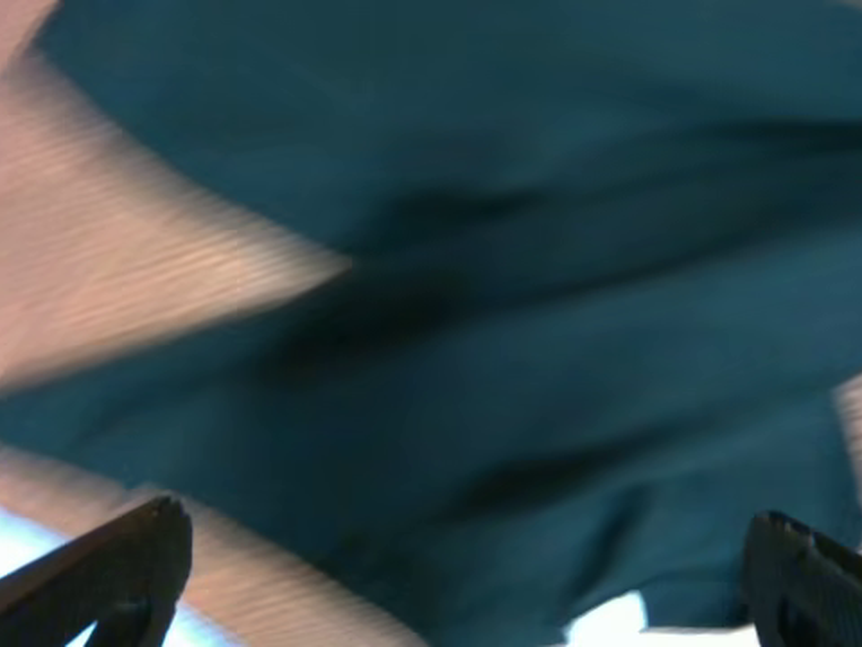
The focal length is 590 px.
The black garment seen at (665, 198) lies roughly twenty-three centimetres from the fingertips.
